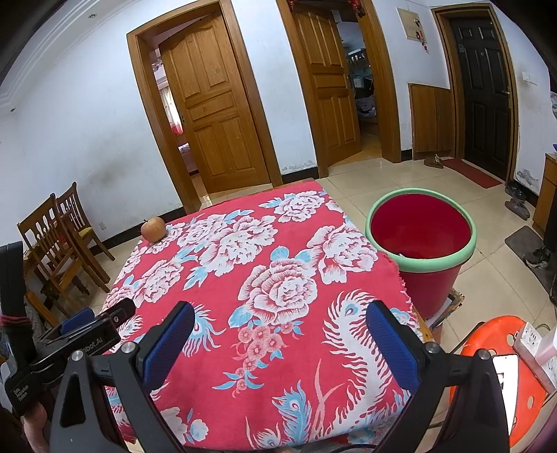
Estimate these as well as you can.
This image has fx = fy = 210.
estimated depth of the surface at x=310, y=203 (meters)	0.466
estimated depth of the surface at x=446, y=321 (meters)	0.618
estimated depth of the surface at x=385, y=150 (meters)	2.043
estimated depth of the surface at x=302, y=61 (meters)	1.304
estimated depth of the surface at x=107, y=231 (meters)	1.872
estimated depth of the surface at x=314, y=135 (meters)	1.723
